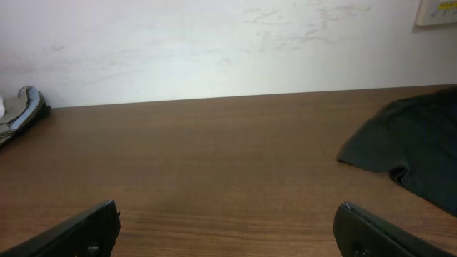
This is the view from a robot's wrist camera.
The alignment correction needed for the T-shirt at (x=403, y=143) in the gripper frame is 291 millimetres to the right and 110 millimetres down.
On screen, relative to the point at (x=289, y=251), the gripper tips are higher.
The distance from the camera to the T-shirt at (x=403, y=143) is 378 millimetres.
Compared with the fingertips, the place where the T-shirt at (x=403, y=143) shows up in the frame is higher.
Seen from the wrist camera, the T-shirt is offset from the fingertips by 291 millimetres to the right.
